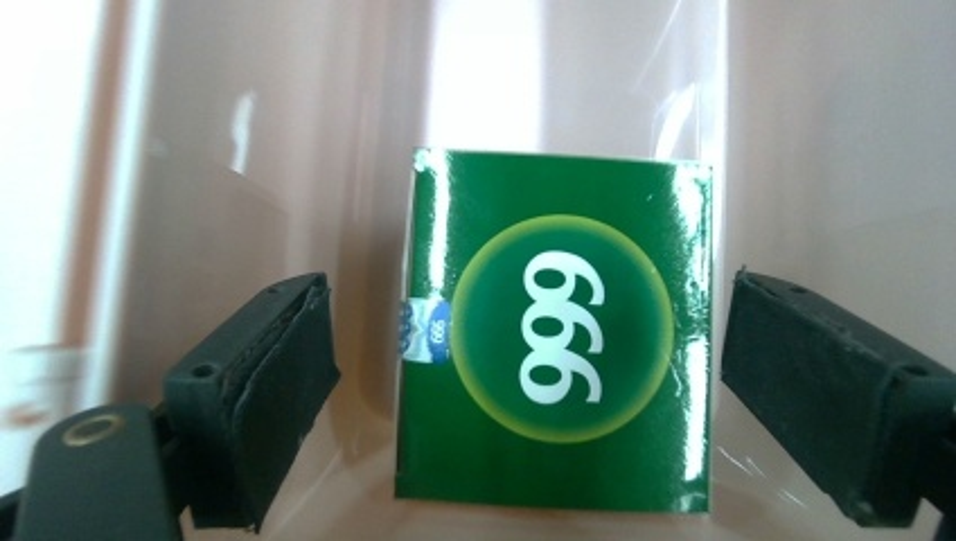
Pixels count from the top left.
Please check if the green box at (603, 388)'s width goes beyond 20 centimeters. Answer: No
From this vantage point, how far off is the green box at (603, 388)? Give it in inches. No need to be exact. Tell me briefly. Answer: From the viewpoint of this photo, the green box at (603, 388) is 5 inches away.
